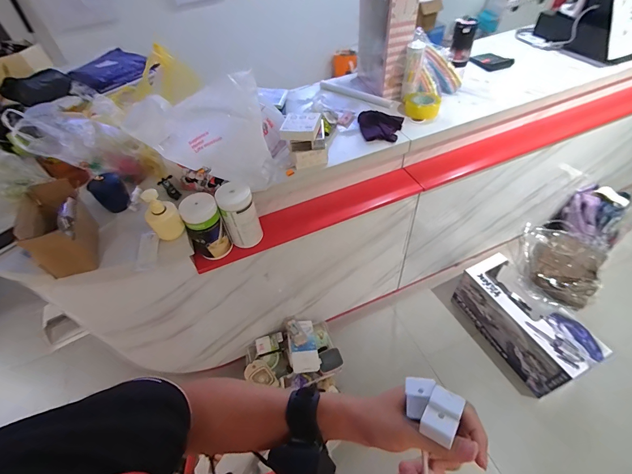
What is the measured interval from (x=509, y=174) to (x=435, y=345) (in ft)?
2.78

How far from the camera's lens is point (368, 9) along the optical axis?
1.24 m

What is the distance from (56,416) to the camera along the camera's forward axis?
247mm

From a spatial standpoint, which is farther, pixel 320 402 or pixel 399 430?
pixel 320 402

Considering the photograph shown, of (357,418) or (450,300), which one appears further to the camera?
(450,300)

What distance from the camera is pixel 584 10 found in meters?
1.52

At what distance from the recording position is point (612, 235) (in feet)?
6.36

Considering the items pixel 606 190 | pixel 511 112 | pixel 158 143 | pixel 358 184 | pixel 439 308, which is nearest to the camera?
pixel 158 143

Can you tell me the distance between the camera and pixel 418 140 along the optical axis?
3.702 feet

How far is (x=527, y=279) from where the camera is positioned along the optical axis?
1.77m

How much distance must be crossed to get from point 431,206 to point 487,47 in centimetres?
103.3

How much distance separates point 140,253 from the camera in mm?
786

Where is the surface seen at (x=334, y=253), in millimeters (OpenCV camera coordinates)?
(67, 61, 1171)

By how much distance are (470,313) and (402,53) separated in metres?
1.23

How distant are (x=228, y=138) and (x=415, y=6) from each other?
0.83 metres

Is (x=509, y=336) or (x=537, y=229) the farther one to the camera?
(x=537, y=229)

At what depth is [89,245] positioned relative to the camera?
28.03 inches

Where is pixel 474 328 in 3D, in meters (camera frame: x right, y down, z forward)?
(0.802, 0.459, 1.618)

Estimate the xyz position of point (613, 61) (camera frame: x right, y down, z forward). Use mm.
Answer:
(1333, -787, 1439)

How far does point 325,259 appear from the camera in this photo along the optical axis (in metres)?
1.18

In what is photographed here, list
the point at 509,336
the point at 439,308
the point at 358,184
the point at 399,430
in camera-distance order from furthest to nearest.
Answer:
the point at 439,308, the point at 509,336, the point at 358,184, the point at 399,430

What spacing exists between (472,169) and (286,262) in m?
0.80

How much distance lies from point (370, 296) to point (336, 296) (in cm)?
23.3
